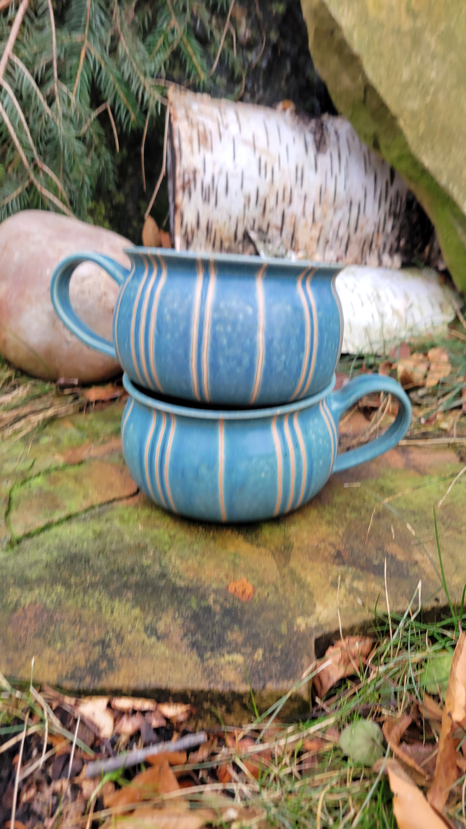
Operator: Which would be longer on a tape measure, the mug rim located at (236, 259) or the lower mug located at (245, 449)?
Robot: the lower mug
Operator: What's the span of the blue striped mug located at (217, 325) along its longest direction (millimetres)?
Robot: roughly 133 mm
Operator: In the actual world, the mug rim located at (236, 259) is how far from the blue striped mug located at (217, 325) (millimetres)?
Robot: roughly 30 mm
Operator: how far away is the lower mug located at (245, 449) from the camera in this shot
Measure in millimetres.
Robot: roughly 277 mm
